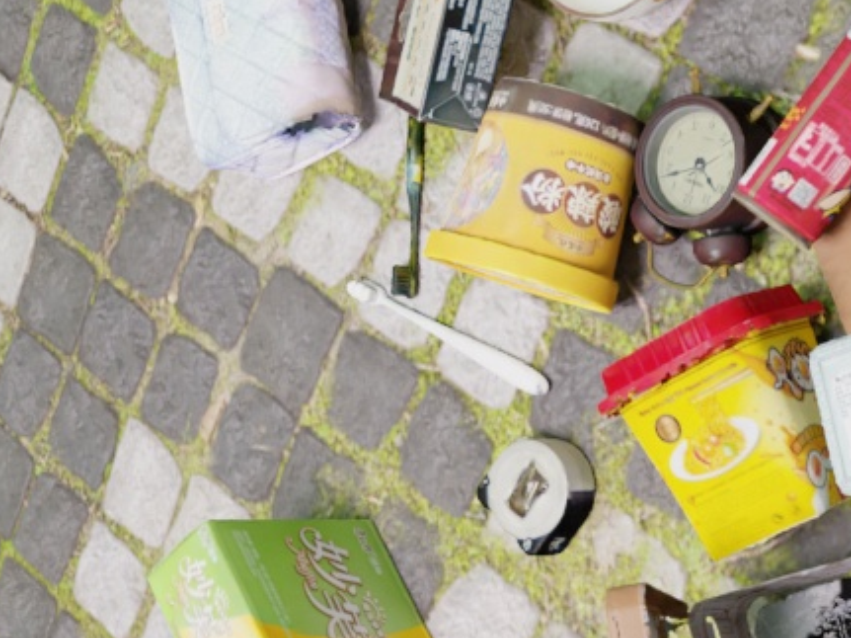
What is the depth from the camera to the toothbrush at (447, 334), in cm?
118.5
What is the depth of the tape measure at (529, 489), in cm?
113.0
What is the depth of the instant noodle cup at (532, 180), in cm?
107.9
